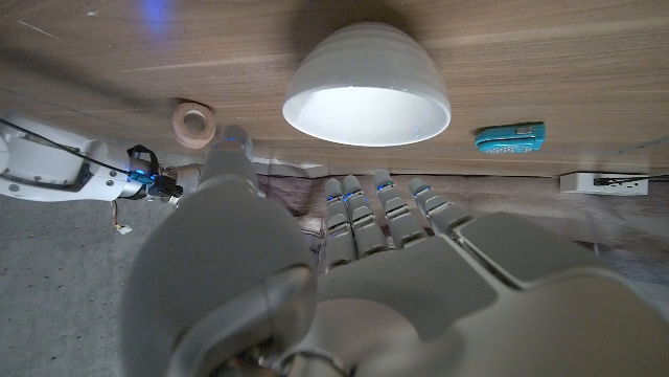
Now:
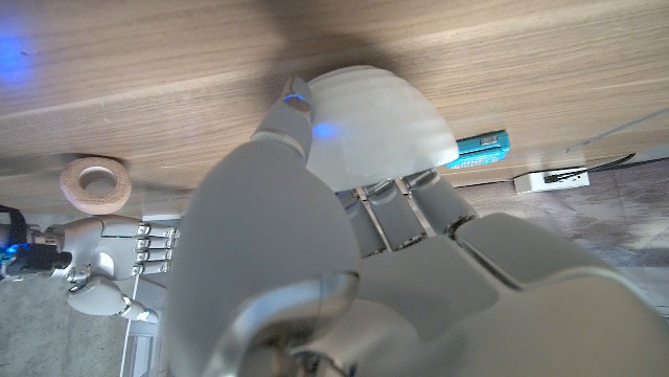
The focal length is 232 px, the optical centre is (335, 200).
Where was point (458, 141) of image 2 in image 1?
[492, 128]
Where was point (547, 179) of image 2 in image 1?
[596, 181]
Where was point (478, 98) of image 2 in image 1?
[512, 90]
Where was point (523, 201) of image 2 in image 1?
[565, 201]
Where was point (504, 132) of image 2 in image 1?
[542, 124]
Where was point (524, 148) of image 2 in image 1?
[567, 143]
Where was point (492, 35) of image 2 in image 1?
[520, 40]
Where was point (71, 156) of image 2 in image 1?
[180, 100]
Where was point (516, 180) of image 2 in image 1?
[563, 178]
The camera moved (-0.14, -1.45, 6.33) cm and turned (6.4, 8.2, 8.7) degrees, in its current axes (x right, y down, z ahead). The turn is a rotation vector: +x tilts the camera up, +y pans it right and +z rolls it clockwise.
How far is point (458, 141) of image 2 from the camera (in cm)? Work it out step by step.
Match in image 1: (492, 128)
Lens distortion: small, but non-square pixels can throw off triangulation
Depth ≈ 33.2 cm
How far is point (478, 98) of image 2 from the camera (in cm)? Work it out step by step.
Match in image 1: (512, 90)
Lens distortion: small, but non-square pixels can throw off triangulation
Depth ≈ 22.4 cm
